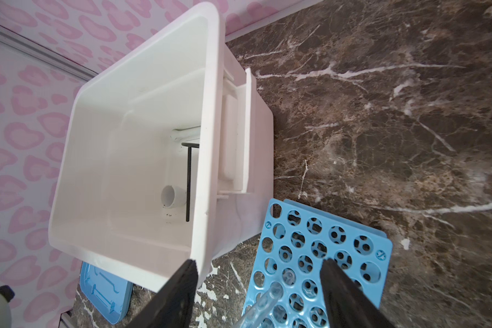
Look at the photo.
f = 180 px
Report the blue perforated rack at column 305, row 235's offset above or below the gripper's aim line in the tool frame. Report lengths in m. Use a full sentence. For the arm to point straight at the blue perforated rack at column 305, row 235, its up/down shift in the gripper's own frame is 0.068 meters down.
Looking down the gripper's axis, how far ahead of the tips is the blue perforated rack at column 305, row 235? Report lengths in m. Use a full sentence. Along the gripper's pointing direction, the blue perforated rack at column 305, row 235 lies ahead of the fingertips by 0.085 meters.
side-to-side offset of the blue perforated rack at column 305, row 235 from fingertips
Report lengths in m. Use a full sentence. The horizontal offset in the image from the tool tip to the blue perforated rack at column 305, row 235 is 0.055 meters to the right.
